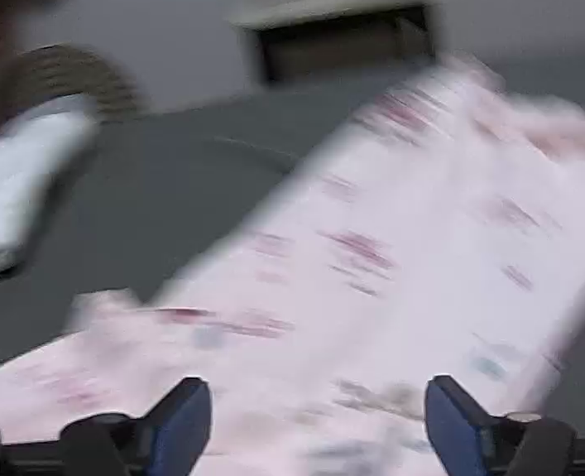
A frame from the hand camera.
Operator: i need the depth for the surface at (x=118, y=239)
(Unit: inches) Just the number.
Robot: 15.4
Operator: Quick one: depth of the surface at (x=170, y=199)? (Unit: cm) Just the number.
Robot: 42.2
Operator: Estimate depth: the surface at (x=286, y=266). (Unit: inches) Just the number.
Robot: 12.3
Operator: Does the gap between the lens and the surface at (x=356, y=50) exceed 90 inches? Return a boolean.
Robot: False
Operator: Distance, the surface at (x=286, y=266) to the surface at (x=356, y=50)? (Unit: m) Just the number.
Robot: 1.268
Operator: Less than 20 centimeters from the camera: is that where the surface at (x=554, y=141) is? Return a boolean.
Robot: False
